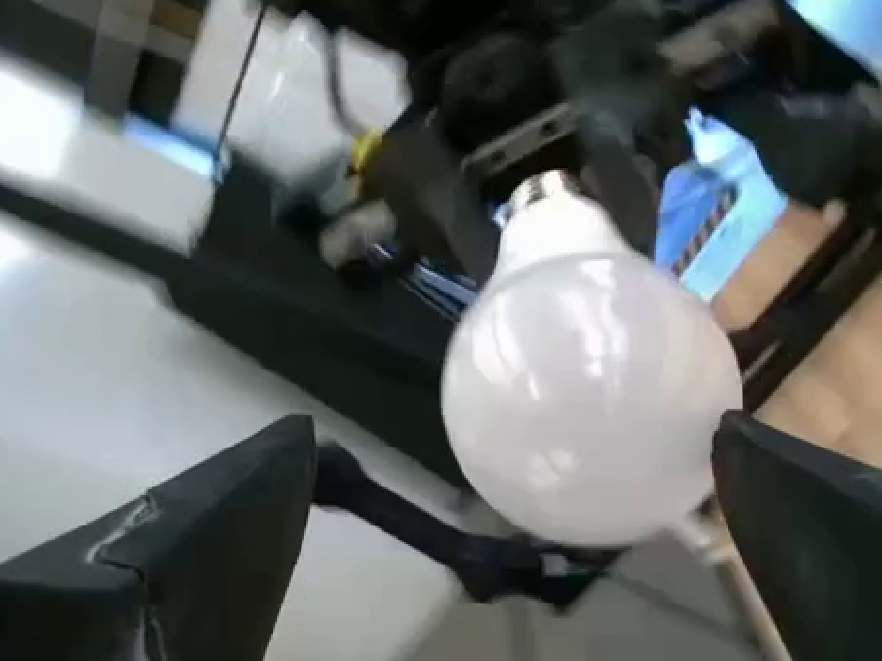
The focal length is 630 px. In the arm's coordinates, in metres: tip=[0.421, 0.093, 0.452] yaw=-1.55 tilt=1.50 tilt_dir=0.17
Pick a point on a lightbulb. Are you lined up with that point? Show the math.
Lightbulb: pixel (590, 385)
Where the gripper would land if lowered vertically: (535, 445)
Error right in the image ≈ 0.013 m
Error up in the image ≈ 0.003 m
Image right, in the arm's axes = (cos(yaw), sin(yaw)) = (cos(-1.55), sin(-1.55)) = (0.021, -1.000)
Image up, in the arm's axes = (-sin(yaw), cos(yaw)) = (1.000, 0.021)
Move = error right × image right + error up × image up = 0.013 × (0.021, -1.000) + 0.003 × (1.000, 0.021) = (0.003, -0.013) m
Target = tip + move = (0.421, 0.093) + (0.003, -0.013) = (0.424, 0.080) m
Length of the move = √(0.003² + (-0.013)²) = 0.013 m
Lined up (within 0.02 m)? 0.013 < 0.02, so yes
